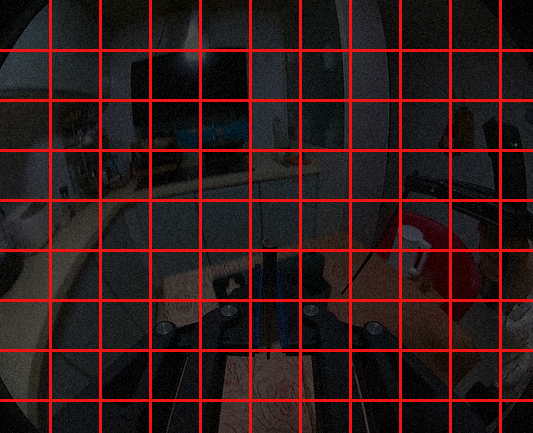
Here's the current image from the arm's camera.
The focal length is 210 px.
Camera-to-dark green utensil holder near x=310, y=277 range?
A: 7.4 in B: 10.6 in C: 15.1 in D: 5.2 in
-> C
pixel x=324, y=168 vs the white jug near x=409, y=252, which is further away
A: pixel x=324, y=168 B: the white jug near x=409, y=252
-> A
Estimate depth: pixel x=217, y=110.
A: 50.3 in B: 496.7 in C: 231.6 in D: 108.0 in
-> A
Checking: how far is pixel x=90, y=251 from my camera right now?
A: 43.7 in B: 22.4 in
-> B
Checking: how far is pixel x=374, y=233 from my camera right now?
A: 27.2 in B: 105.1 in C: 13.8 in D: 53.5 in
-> D
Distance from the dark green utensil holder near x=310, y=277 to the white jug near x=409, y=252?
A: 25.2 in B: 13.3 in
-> A
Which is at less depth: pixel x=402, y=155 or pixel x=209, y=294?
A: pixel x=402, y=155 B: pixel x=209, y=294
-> B
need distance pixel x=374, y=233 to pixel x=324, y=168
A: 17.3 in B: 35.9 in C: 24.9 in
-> C
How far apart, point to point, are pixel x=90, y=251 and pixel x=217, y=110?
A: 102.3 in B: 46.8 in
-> B
